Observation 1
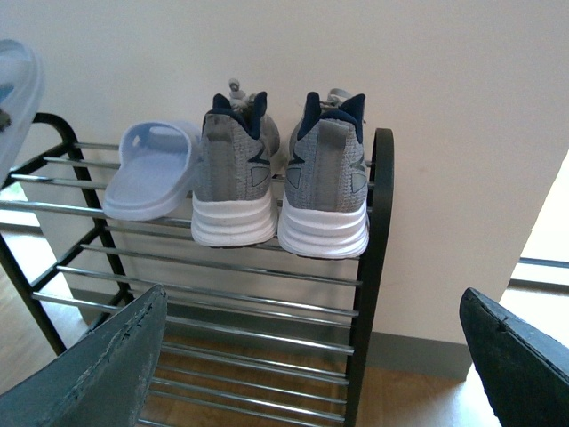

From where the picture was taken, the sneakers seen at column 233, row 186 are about 0.301 m away.
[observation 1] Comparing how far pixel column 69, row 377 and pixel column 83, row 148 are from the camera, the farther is pixel column 83, row 148.
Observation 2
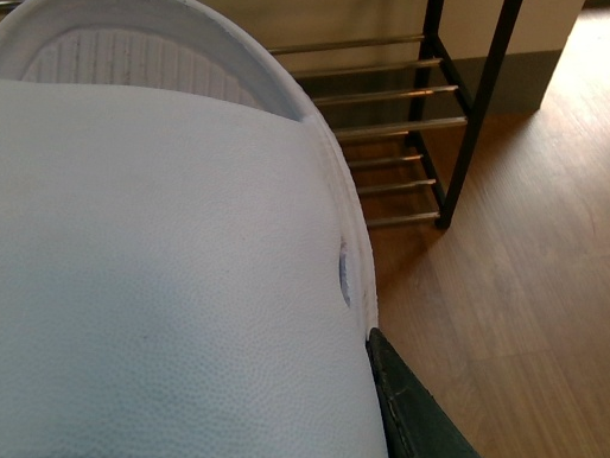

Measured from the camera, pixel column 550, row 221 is 0.662 m away.
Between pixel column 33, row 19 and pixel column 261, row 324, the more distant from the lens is pixel column 33, row 19.
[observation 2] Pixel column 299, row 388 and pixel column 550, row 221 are 0.695 m apart.
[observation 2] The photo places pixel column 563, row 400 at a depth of 0.507 m.
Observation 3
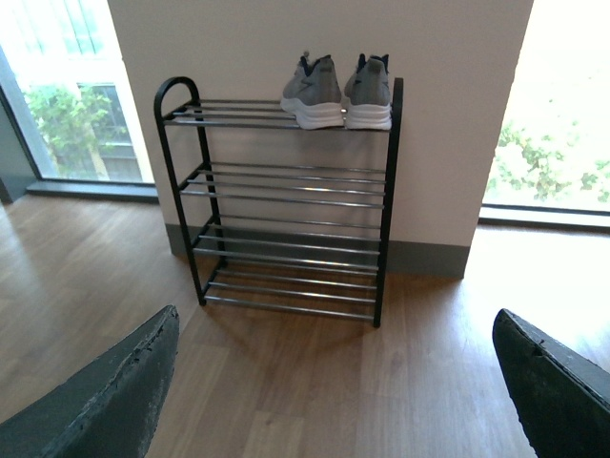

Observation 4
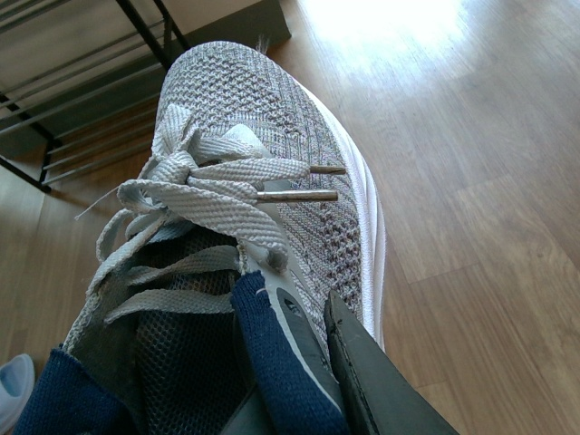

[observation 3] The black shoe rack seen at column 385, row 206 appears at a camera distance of 0.804 m.
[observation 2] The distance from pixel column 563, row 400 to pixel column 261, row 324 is 0.559 m.
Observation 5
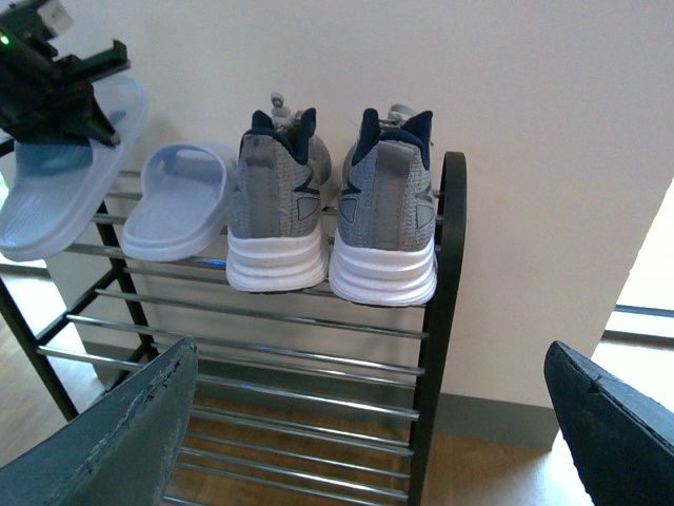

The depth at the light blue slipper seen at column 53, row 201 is 0.385 m.
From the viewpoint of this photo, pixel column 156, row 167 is 0.438 m away.
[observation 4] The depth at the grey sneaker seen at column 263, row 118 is 0.163 m.
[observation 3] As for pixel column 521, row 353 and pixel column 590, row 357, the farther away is pixel column 590, row 357.
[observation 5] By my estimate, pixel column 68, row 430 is 0.068 m from the camera.
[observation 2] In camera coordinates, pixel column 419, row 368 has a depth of 0.535 m.
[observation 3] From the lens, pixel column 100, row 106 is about 1.441 m away.
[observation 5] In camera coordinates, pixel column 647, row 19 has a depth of 0.409 m.
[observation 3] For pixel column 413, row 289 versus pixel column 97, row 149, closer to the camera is pixel column 413, row 289.
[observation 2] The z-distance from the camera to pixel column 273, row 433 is 0.056 m.
